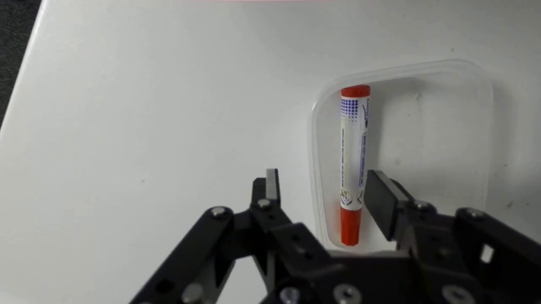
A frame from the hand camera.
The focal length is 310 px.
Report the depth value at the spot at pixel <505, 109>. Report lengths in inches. ~9.3 in.
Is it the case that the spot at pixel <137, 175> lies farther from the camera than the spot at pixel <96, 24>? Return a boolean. True
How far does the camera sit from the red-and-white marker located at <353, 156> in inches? ~9.2 in.
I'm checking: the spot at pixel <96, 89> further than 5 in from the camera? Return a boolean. True
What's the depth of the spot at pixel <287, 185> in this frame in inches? ~9.9 in.
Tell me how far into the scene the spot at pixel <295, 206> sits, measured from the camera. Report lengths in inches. ~10.1 in.
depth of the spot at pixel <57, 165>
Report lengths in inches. ~9.3 in.
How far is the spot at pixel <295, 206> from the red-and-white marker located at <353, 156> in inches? ~2.5 in.
